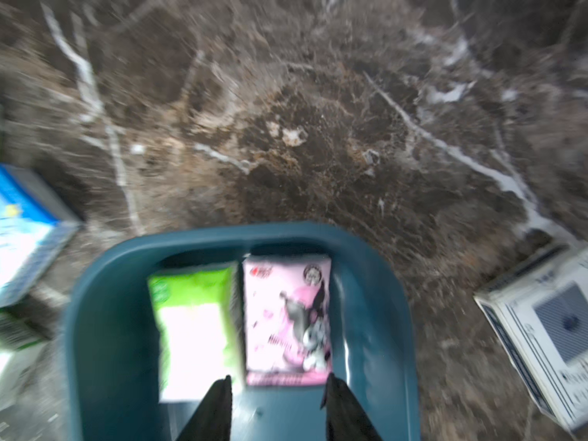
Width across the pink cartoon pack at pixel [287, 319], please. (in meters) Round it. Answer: 0.05 m
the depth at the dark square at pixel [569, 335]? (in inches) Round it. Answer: 6 in
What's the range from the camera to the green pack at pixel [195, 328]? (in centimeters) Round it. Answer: 15 cm
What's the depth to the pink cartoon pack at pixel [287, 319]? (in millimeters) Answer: 151 mm
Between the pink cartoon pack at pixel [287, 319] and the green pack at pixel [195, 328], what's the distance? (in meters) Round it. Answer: 0.05 m
